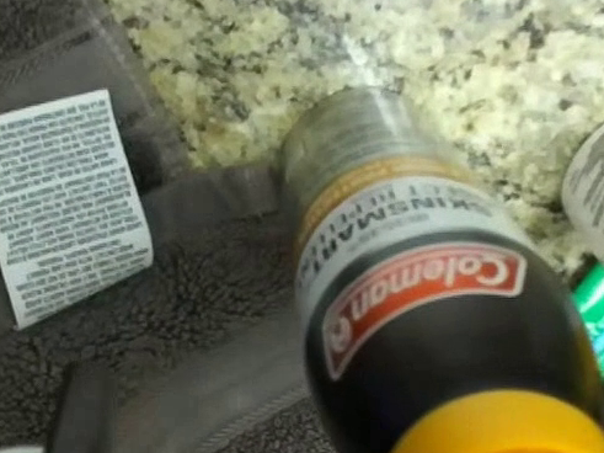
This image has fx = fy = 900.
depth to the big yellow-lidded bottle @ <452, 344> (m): 0.145
